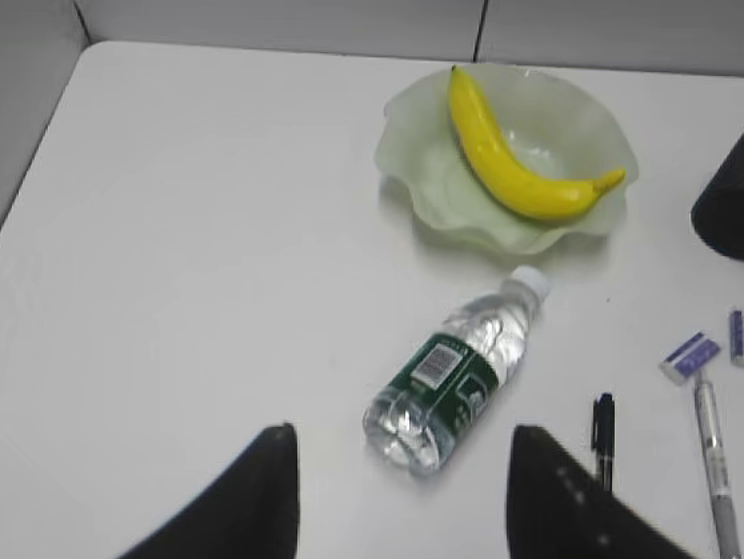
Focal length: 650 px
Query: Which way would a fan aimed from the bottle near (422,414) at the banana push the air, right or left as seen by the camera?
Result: right
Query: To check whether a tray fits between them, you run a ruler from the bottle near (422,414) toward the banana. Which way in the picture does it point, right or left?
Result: right
